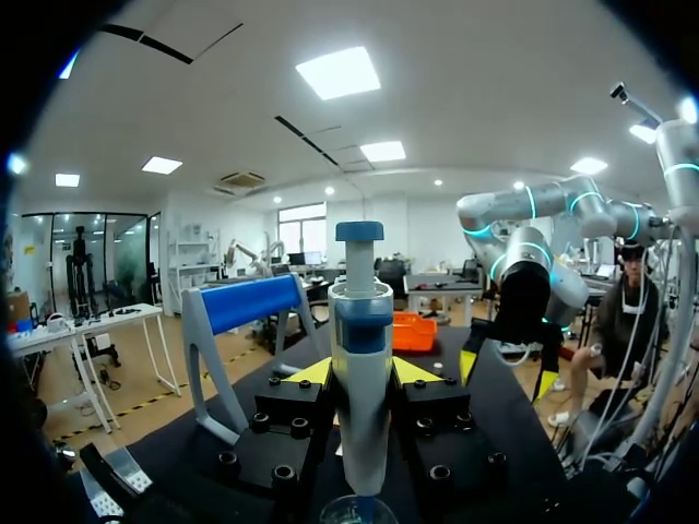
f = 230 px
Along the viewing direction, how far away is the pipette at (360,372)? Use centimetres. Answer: around 7.4 centimetres
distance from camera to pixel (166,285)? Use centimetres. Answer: around 349.0 centimetres
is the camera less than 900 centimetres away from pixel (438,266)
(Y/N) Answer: Y
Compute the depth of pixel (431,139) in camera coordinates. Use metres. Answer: around 2.704 metres
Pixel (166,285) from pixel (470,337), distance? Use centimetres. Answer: around 521.7 centimetres
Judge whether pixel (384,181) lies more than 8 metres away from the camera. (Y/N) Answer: N
